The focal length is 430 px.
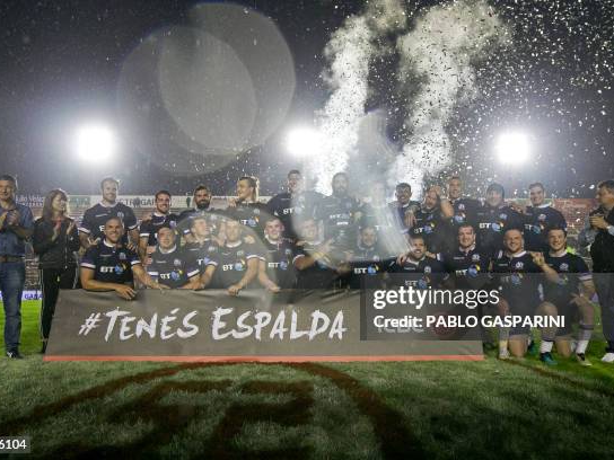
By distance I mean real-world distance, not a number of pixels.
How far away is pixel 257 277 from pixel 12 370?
10.4 ft

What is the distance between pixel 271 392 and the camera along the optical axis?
4067mm

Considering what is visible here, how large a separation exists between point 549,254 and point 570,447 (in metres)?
3.91

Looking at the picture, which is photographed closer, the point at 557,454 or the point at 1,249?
the point at 557,454

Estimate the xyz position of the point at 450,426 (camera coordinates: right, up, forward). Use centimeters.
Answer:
(112, -154, 335)

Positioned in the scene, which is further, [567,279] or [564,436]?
[567,279]

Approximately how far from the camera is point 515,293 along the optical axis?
19.8 feet

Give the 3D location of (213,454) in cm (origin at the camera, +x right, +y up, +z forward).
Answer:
(-62, -149, 280)

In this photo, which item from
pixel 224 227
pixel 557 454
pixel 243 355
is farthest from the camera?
pixel 224 227

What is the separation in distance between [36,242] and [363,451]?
555 centimetres

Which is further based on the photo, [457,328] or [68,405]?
[457,328]

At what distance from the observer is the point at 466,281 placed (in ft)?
20.5

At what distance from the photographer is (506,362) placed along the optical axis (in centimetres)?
554

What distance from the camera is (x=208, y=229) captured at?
22.6 feet

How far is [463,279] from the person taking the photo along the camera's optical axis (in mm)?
6285

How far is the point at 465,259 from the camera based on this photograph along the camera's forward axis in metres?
6.57

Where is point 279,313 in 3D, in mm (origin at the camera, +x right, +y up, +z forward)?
(-365, -1105, 5571)

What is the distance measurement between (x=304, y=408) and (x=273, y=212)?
13.1 feet

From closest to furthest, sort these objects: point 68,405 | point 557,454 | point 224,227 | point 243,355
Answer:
point 557,454, point 68,405, point 243,355, point 224,227

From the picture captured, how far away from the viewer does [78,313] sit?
5514 mm

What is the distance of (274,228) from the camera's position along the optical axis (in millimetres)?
6752

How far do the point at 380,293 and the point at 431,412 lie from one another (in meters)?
2.20

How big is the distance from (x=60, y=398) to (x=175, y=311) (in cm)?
181
